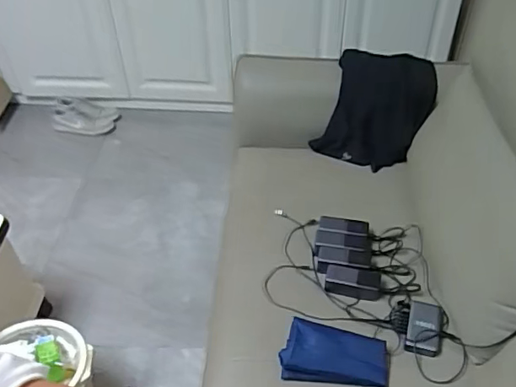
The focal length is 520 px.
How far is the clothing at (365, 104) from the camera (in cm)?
153.9
